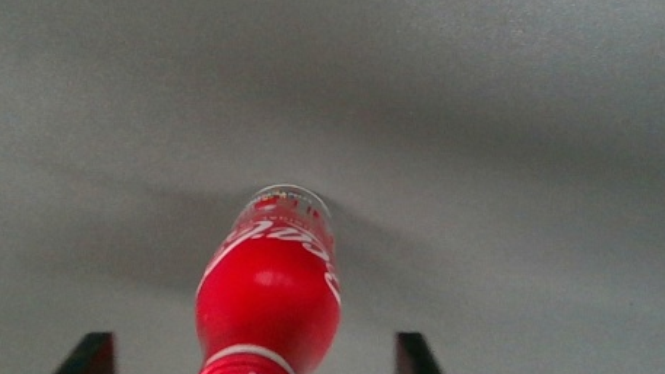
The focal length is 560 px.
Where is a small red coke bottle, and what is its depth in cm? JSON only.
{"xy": [268, 299], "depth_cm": 17.2}
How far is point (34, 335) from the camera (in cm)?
31.6
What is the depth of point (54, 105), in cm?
30.1
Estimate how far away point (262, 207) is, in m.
0.269
